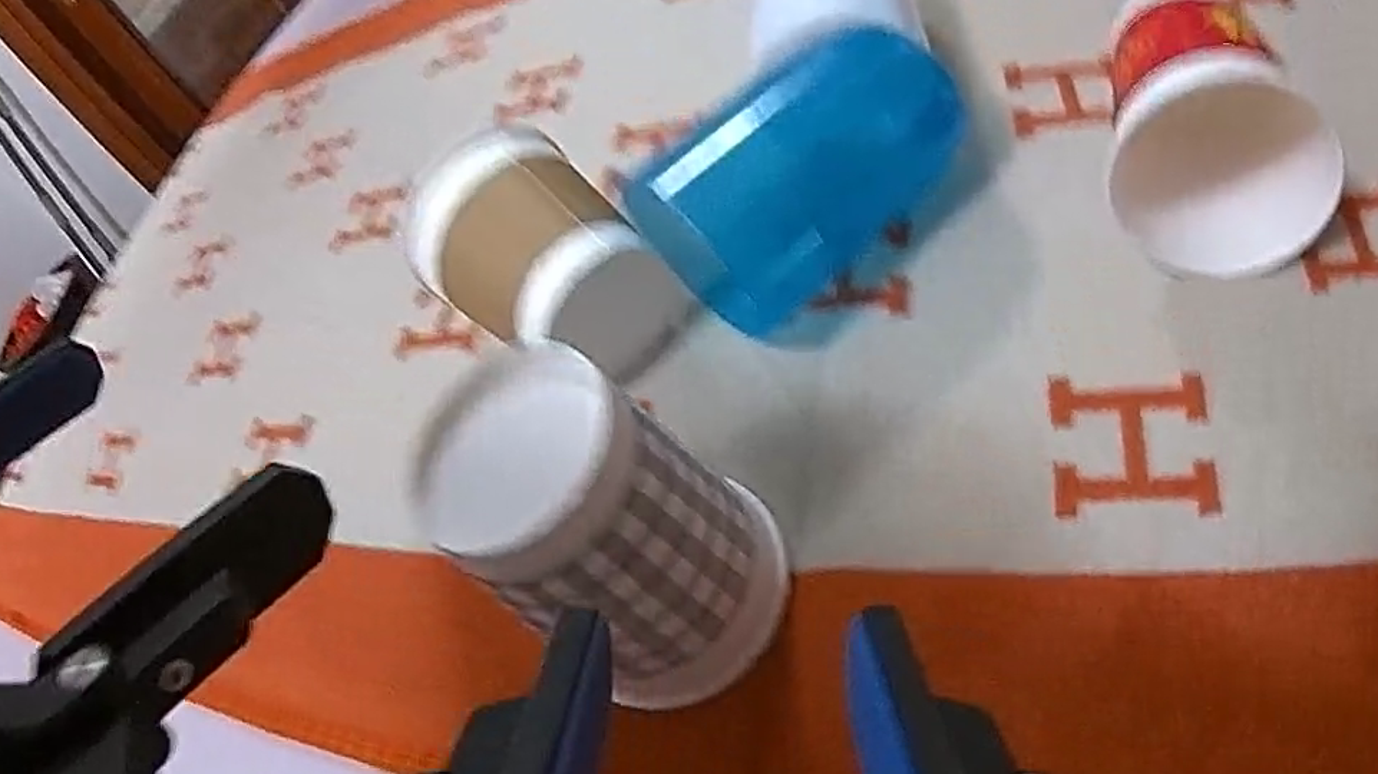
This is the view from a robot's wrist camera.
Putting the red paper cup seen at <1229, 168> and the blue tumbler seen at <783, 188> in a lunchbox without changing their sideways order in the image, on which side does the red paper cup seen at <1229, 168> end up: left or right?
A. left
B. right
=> B. right
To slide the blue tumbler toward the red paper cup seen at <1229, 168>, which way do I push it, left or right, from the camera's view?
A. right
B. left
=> A. right
